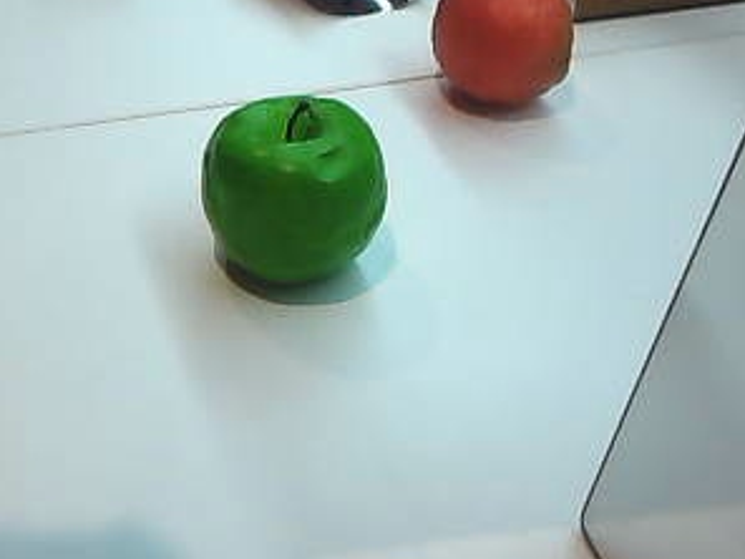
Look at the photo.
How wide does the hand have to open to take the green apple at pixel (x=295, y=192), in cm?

It measures about 7.7 centimeters.

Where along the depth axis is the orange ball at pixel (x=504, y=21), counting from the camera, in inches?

22.7 inches, roughly.

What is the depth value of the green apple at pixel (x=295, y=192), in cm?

Estimated at 45.7 centimeters.

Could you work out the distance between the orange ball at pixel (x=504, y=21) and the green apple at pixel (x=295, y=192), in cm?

Straight line: 18.4 centimeters.

